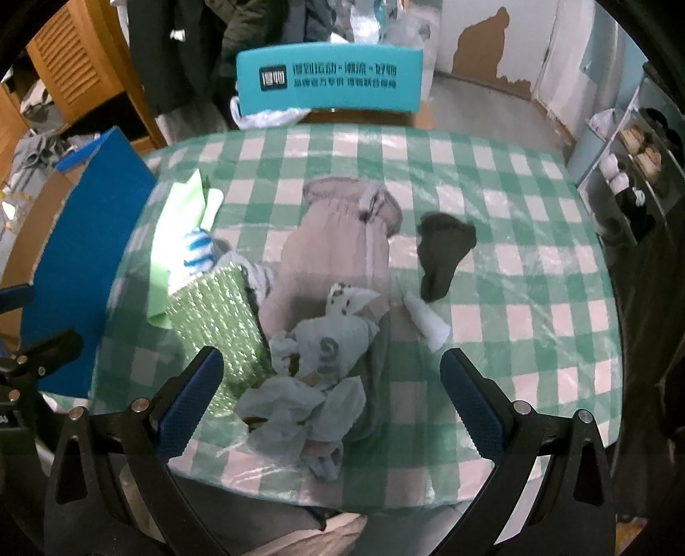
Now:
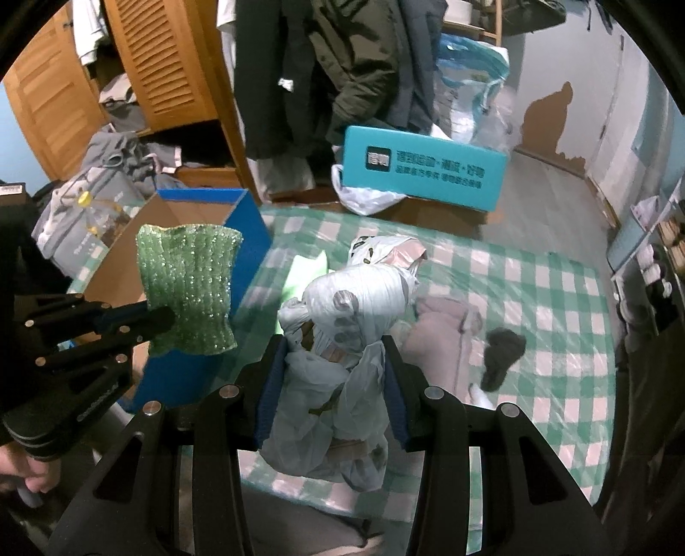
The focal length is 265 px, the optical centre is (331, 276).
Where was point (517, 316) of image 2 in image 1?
[458, 203]
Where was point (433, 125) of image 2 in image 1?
[332, 34]
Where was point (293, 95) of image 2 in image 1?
[186, 43]
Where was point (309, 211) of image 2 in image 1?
[194, 140]
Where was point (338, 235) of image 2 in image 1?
[221, 153]
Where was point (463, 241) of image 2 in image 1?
[369, 129]
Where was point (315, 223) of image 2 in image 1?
[198, 148]
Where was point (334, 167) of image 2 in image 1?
[232, 100]
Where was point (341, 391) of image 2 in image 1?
moved
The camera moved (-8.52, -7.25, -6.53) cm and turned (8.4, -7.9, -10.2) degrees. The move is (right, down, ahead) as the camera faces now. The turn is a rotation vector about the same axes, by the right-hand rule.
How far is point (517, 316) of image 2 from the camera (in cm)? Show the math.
Match in image 1: (458, 203)
Lens distortion: too large to triangulate
Depth ≈ 31.0 cm
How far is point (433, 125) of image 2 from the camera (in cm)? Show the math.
Match in image 1: (332, 34)
Lens distortion: too large to triangulate
Depth ≈ 44.8 cm
